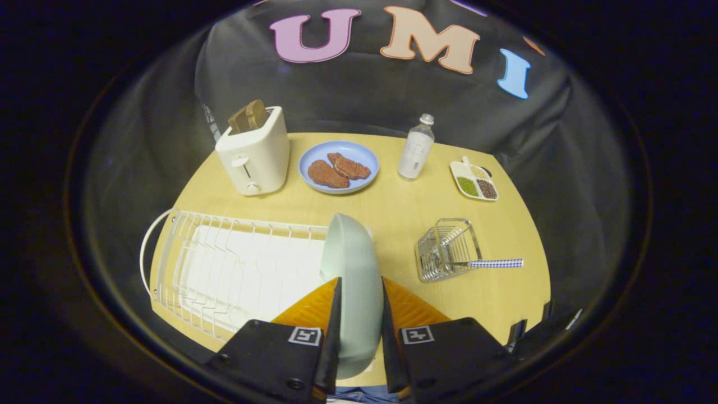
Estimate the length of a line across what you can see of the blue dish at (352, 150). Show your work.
True size ~ 20.2 cm
Opposite edges: (298, 167), (378, 167)
Apparent size = 378 - 298 = 80 px
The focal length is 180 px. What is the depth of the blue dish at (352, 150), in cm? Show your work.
Distance from the camera = focal length * true size / apparent size = 180 * 20.2 / 80 = 45.5 cm
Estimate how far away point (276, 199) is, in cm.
38.1
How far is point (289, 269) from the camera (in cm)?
27.9
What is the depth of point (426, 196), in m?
0.427
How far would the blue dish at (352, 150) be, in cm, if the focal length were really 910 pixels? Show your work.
Distance from the camera = focal length * true size / apparent size = 910 * 20.2 / 80 = 229.8 cm
